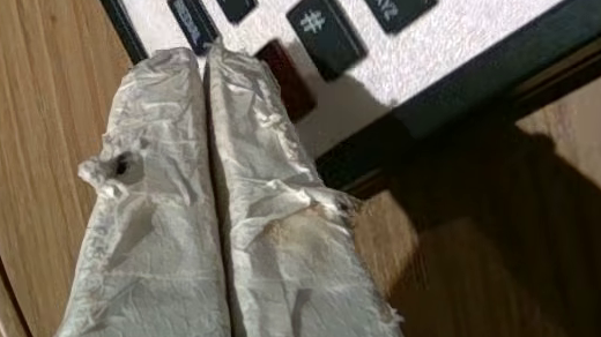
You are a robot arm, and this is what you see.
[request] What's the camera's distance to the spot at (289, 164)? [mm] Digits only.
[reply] 97
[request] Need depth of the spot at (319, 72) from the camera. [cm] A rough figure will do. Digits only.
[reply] 13
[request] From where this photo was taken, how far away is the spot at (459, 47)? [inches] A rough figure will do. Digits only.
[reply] 5
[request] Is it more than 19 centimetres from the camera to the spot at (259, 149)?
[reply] No
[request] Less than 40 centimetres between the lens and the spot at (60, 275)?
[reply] Yes
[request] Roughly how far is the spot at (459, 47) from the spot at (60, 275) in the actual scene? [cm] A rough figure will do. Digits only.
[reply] 17
